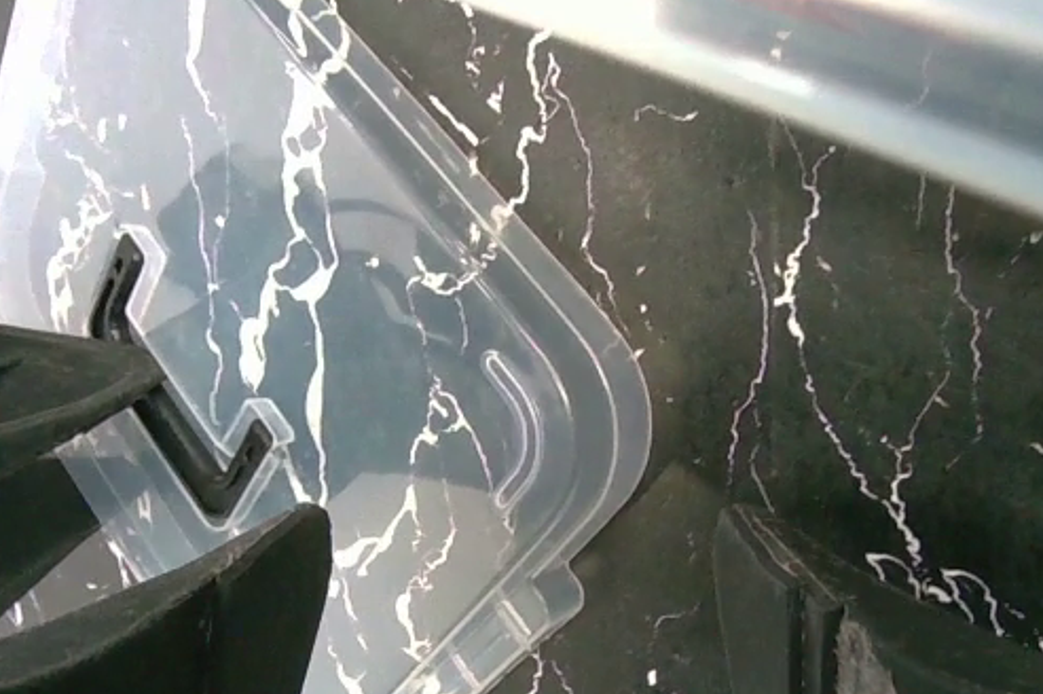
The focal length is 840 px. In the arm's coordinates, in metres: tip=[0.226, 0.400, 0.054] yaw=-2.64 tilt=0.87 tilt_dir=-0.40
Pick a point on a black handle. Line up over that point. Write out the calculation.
Black handle: at (214, 485)
Going straight down, the gripper lands at: (625, 471)
Error right in the image ≈ -0.146 m
Error up in the image ≈ -0.029 m
Image right, in the arm's axes = (cos(yaw), sin(yaw)) = (cos(-2.64), sin(-2.64)) = (-0.877, -0.481)
Image up, in the arm's axes = (-sin(yaw), cos(yaw)) = (0.481, -0.877)
Move = error right · image right + error up · image up = -0.146 · (-0.877, -0.481) + (-0.029) · (0.481, -0.877) = (0.114, 0.096) m
Target = tip + move = (0.226, 0.400) + (0.114, 0.096) = (0.340, 0.496) m
Distance to move = √(0.114² + 0.096²) = 0.149 m
Lined up before the move (within 0.02 m)? 0.149 ≥ 0.02, so no
